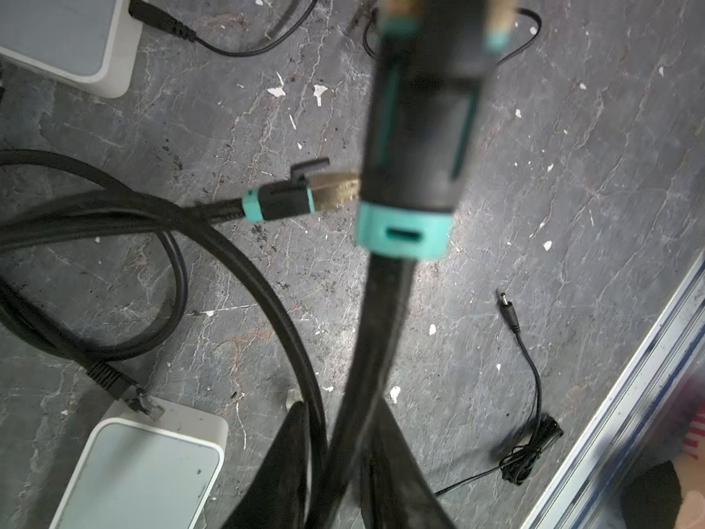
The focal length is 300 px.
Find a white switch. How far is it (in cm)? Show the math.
Location: (144, 471)
Edge pixels: (83, 450), (205, 503)
Size in pixels = sqrt((205 - 83)**2 + (503 - 450)**2) = 133 px
Actual size ~ 7.1 cm
Distance from the camera = focal length * actual size / size in pixels = 300 * 7.1 / 133 = 16.0 cm
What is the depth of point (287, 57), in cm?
16.8
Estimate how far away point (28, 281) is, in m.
0.154
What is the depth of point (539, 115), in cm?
21.3
